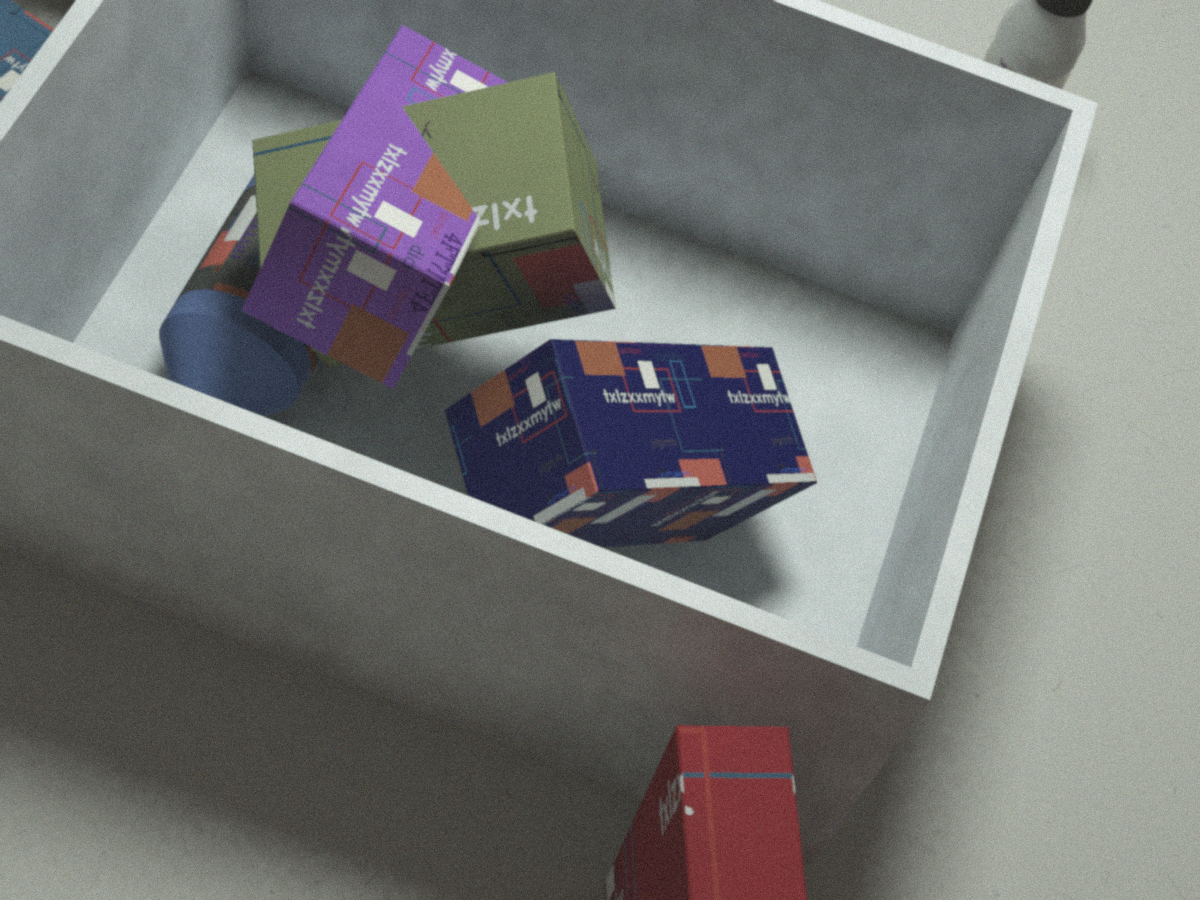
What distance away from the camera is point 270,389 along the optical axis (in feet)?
2.668

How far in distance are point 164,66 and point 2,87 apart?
108 millimetres

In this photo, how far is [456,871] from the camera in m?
0.761

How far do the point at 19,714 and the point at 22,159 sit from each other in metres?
0.225

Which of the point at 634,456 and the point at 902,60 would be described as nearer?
the point at 634,456

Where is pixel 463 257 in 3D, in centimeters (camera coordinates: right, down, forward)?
(-5.2, -7.3, 71.2)

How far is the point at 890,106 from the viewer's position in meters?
0.831

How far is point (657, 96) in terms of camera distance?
2.871ft

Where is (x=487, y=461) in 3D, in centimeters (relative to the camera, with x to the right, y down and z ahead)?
(-4.5, 0.5, 75.9)

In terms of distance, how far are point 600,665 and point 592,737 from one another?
64mm

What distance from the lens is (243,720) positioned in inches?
30.75

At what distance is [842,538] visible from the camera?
0.866m

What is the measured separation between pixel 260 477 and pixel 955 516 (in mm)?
252

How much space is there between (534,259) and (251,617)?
7.50 inches

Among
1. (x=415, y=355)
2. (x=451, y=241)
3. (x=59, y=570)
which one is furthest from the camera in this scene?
(x=415, y=355)

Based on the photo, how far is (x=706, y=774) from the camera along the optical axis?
2.039ft

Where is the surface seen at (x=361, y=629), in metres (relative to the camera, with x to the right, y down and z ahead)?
(-0.095, 0.072, 0.750)

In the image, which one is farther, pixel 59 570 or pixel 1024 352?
pixel 59 570

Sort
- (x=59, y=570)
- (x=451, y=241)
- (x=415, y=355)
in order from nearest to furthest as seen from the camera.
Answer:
(x=451, y=241) → (x=59, y=570) → (x=415, y=355)

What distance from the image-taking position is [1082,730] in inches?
32.91

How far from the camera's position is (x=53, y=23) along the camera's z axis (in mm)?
961

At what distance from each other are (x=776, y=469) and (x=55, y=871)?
0.333 metres
